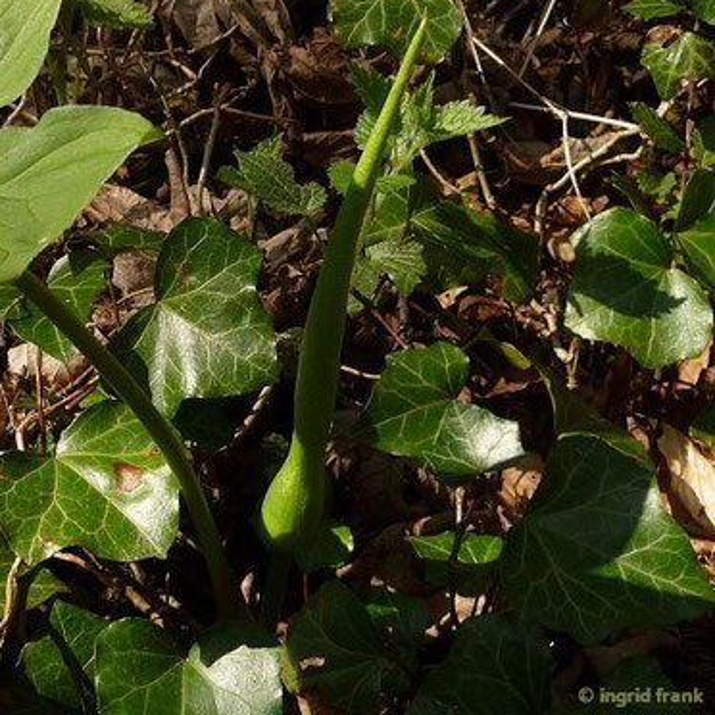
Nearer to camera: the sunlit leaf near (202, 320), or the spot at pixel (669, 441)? The sunlit leaf near (202, 320).
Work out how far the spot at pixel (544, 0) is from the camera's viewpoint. 0.681 m.
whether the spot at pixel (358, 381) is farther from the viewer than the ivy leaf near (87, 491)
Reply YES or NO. YES.
